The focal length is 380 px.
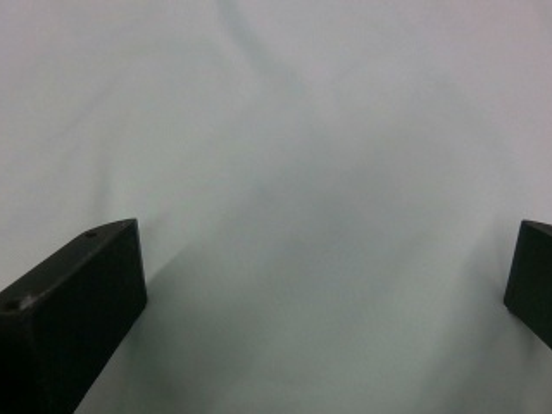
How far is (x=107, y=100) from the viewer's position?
0.148m

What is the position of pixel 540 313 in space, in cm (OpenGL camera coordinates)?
(5.9, -2.4, -8.0)

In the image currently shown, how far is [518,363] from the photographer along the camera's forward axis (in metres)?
0.110

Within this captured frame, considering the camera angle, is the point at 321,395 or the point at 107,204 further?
the point at 107,204

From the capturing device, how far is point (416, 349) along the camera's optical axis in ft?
0.365

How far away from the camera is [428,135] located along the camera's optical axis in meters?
0.138

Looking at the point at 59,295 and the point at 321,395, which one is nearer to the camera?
the point at 59,295

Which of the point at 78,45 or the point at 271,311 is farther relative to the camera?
the point at 78,45

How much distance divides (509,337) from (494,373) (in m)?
0.012

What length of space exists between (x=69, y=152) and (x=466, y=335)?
14.9 cm

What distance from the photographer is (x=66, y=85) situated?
151mm

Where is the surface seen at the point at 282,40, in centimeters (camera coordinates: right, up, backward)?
(0.3, 6.9, -15.5)

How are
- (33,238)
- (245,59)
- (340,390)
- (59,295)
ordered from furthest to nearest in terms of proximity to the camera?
1. (245,59)
2. (33,238)
3. (340,390)
4. (59,295)

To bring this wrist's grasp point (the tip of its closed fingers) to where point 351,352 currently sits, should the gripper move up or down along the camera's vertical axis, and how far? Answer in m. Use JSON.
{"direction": "down", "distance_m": 0.049}

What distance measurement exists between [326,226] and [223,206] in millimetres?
36

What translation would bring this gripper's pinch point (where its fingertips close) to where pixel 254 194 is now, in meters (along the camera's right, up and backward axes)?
(-0.017, 0.000, -0.024)

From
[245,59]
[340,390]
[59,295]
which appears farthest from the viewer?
[245,59]

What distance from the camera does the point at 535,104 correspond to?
140 mm

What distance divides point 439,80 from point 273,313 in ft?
0.364

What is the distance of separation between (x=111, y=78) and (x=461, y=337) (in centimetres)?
15.8

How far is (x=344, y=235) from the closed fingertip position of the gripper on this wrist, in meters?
0.027

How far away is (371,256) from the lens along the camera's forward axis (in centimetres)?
12.3

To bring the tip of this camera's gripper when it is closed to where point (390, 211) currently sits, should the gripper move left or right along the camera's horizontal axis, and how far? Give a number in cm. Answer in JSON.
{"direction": "right", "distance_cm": 3.0}

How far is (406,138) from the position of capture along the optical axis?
13.8 centimetres

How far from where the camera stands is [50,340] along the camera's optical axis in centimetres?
6.0

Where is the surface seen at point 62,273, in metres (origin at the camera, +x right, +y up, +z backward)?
(-0.037, -0.012, -0.066)
